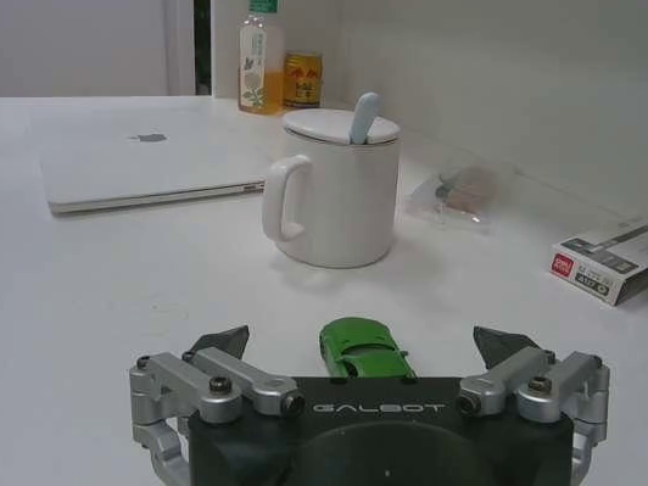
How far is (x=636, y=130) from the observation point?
17.94 inches

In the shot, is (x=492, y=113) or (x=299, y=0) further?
(x=299, y=0)

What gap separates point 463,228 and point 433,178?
96 mm

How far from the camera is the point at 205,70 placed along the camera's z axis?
2175 millimetres

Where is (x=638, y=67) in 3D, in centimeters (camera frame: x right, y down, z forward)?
(30.5, -17.0, 44.3)

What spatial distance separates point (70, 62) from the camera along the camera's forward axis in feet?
6.42

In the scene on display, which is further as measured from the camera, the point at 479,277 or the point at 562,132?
the point at 562,132

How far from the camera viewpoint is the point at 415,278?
0.34 m

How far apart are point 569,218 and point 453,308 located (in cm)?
23.2

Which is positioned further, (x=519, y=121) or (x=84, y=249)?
(x=519, y=121)

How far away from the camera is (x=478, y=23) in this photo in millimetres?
599

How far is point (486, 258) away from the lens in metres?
0.37

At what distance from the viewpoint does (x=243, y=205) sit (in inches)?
16.75

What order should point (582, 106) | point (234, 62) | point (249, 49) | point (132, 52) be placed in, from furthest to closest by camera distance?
point (132, 52) > point (234, 62) > point (249, 49) > point (582, 106)

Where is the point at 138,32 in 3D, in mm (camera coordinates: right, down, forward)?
(-796, -905, 2025)

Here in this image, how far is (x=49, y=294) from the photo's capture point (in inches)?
11.26

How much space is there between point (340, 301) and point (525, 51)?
1.395ft

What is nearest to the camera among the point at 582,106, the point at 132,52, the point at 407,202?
the point at 407,202

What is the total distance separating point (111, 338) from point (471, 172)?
40.3cm

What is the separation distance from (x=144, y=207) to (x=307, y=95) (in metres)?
0.44

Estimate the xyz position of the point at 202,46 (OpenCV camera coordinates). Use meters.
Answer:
(-0.546, -0.885, 2.126)

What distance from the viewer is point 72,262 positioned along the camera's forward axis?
0.32 metres

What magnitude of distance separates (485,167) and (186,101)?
495 millimetres
